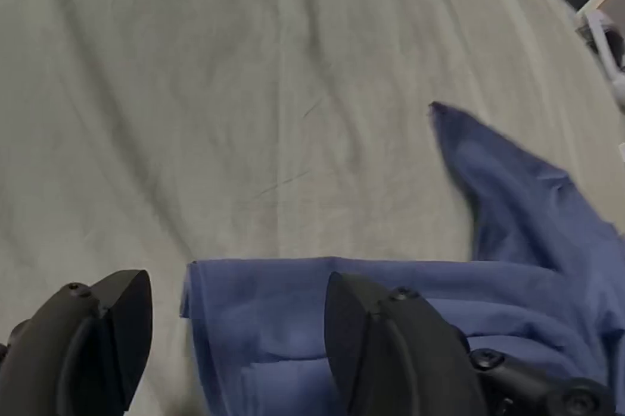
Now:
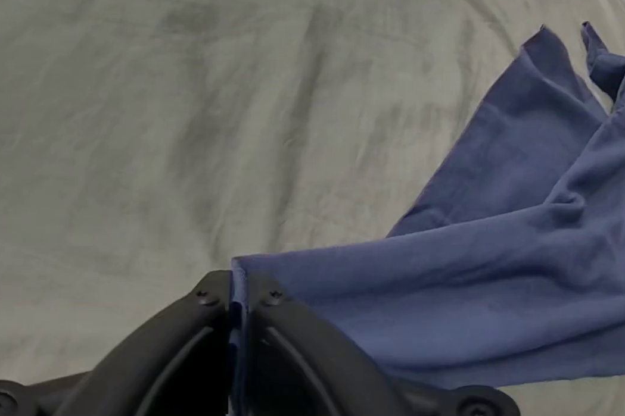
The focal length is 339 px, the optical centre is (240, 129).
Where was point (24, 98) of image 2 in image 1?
out of view
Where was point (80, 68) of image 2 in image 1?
out of view
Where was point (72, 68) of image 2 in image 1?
out of view
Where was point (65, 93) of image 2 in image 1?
out of view
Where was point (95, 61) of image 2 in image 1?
out of view
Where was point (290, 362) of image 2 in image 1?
on the gripper
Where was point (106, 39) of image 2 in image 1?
out of view
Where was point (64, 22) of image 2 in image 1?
out of view
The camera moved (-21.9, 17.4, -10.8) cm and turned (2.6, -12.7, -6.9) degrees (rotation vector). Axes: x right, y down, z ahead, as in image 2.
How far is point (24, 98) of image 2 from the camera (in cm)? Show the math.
Match in image 1: out of view, so can't triangulate
Depth ≈ 16.4 cm
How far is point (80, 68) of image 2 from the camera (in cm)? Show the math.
Match in image 1: out of view, so can't triangulate
Depth ≈ 17.7 cm
